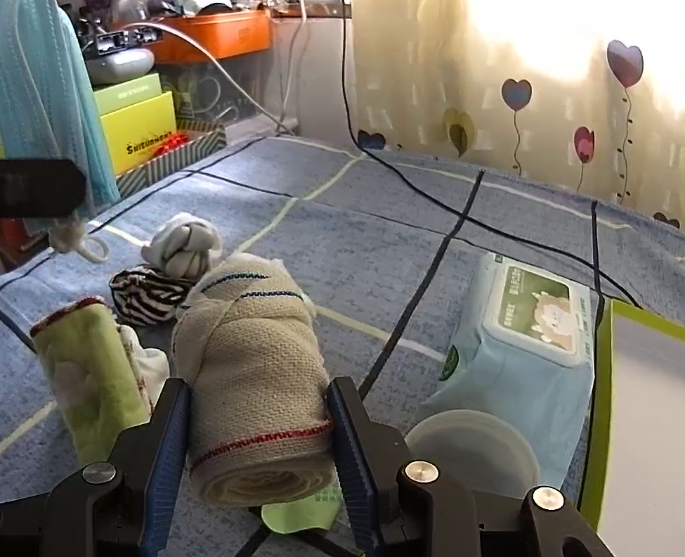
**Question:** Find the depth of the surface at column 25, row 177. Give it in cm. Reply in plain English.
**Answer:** From where the picture was taken, the surface at column 25, row 177 is about 9.8 cm away.

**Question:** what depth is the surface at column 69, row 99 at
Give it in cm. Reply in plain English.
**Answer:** Measured from the camera, the surface at column 69, row 99 is 10.2 cm away.

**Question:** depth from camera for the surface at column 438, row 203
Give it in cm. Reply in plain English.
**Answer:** In this image, the depth of the surface at column 438, row 203 is roughly 50.0 cm.

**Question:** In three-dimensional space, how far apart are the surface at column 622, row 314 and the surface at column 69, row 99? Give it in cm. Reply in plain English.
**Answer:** Between the surface at column 622, row 314 and the surface at column 69, row 99, the distance is 39.4 cm.

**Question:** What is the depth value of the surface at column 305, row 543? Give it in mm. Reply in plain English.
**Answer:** Along the camera's viewing axis, the surface at column 305, row 543 is 191 mm out.

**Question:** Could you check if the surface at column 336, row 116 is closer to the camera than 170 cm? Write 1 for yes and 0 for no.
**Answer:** 1

